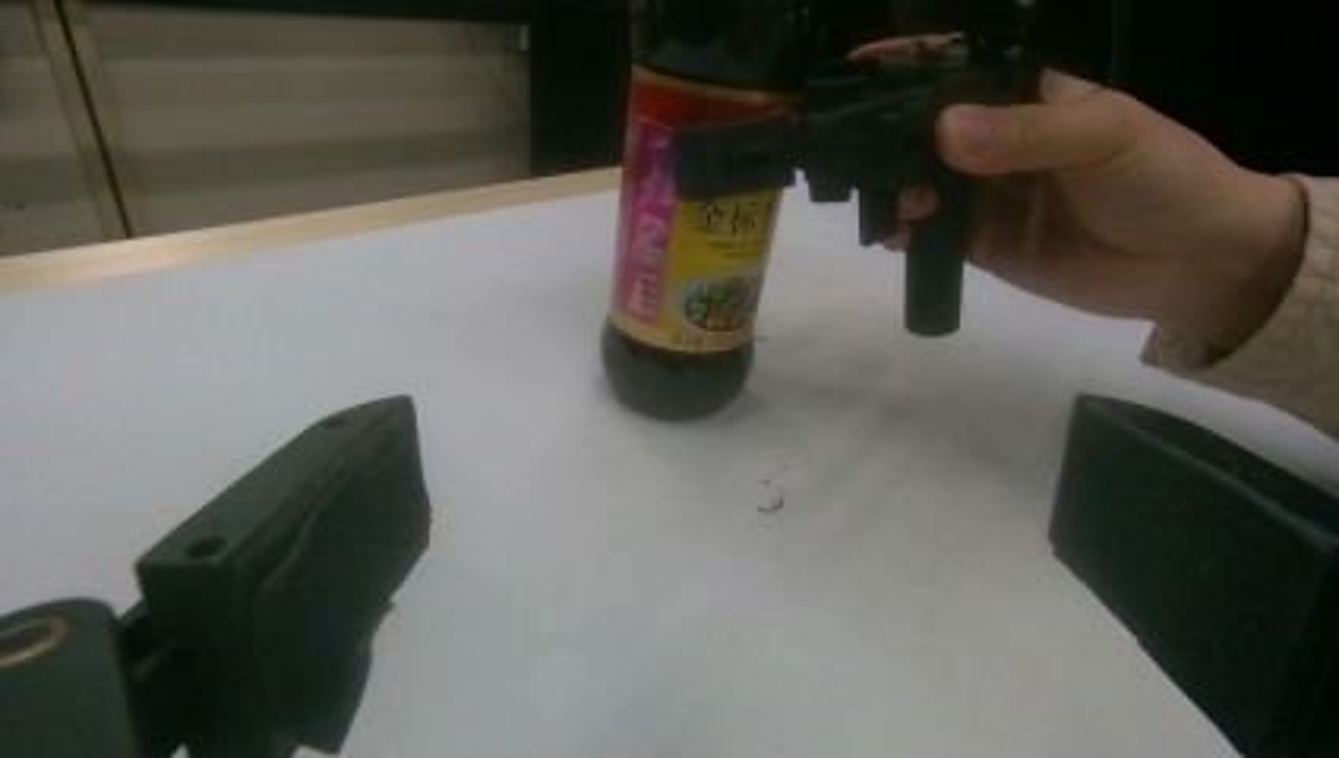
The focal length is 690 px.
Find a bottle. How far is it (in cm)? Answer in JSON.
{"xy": [721, 52], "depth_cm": 21.4}
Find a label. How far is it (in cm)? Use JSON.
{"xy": [696, 244], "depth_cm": 24.4}
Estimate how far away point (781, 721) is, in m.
0.18
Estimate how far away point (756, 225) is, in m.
0.25
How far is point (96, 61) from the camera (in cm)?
112.5
